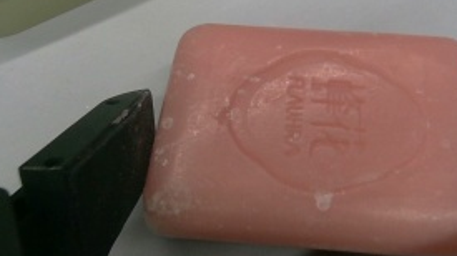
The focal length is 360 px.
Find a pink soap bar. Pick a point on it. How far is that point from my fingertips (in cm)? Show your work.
Where the fingertips would meet: pixel (303, 112), depth ≈ 11.4 cm
Pink soap bar: pixel (323, 150), depth ≈ 7.2 cm
Ahead = object depth - fingertip depth = 7.2 - 11.4 = -4.2 cm
Right of the fingertips ≈ 0.0 cm
Down from the fingertips ≈ 0.5 cm
Straight-line distance = sqrt(ahead^2 + right^2 + down^2) = sqrt((-4.2)^2 + 0.0^2 + 0.5^2) = 4.2 cm
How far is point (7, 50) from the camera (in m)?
0.12
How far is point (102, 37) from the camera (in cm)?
12.4
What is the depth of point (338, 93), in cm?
7.7
